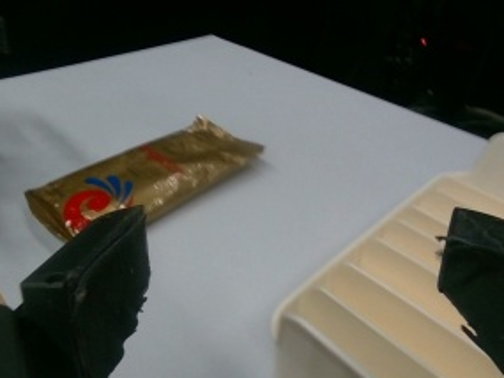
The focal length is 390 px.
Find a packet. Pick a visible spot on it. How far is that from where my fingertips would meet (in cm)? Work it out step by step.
Where the fingertips would meet: pixel (285, 241), depth ≈ 11.2 cm
Packet: pixel (138, 177), depth ≈ 32.1 cm
Forward = object depth − fingertip depth = 32.1 − 11.2 = 20.9 cm
Right of the fingertips ≈ -10.6 cm
Down from the fingertips ≈ -3.8 cm
Straight-line distance = √(forward² + right² + down²) = √(20.9² + (-10.6)² + (-3.8)²) = 23.7 cm
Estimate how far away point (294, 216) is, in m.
0.332
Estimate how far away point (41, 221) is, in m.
0.300
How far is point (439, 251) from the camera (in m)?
0.222
